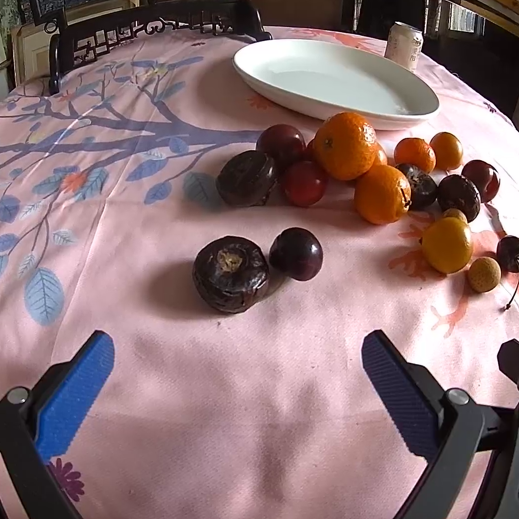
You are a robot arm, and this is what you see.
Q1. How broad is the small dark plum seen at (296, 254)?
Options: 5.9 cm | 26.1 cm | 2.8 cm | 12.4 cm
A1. 2.8 cm

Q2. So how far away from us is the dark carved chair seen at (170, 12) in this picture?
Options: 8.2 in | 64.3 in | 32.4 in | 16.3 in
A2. 16.3 in

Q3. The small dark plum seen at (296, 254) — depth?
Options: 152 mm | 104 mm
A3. 152 mm

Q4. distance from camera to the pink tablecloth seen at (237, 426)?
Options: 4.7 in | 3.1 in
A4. 4.7 in

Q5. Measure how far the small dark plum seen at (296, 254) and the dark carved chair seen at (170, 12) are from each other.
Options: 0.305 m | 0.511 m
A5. 0.511 m

